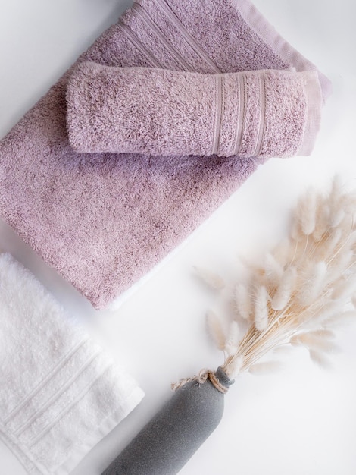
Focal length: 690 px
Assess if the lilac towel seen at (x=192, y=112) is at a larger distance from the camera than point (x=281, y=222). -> no
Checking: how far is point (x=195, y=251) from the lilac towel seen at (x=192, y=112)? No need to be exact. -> about 8 in
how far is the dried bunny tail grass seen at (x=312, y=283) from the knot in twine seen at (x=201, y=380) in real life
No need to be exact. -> about 7 in
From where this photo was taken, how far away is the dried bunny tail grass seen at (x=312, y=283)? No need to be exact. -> about 30 in
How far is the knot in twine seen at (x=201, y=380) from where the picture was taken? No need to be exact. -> about 32 in
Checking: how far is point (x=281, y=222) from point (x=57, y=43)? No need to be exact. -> about 14 in
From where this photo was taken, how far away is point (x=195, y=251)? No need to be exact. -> about 33 in
